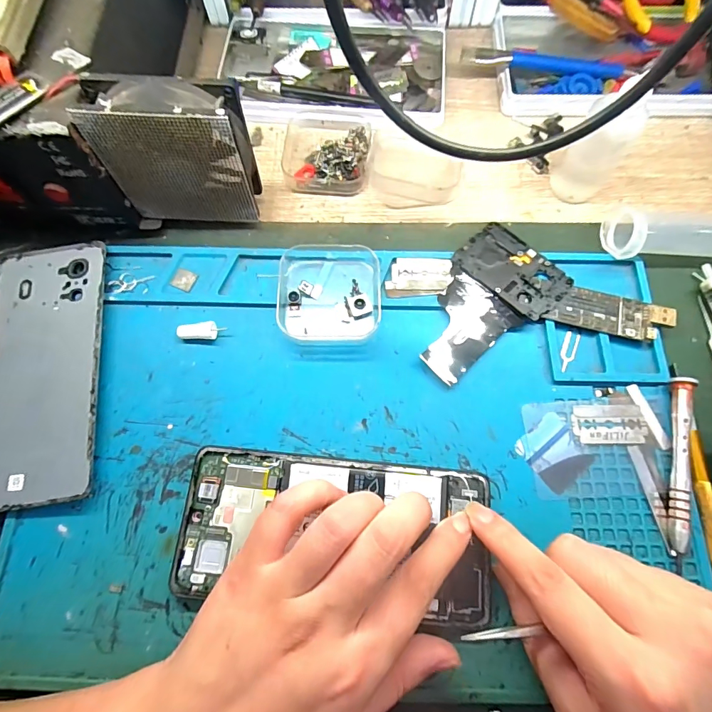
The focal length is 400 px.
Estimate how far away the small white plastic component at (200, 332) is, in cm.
25.0
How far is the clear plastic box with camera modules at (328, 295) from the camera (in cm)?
25.7
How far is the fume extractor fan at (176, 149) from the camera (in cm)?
24.0
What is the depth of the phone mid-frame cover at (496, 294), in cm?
25.5
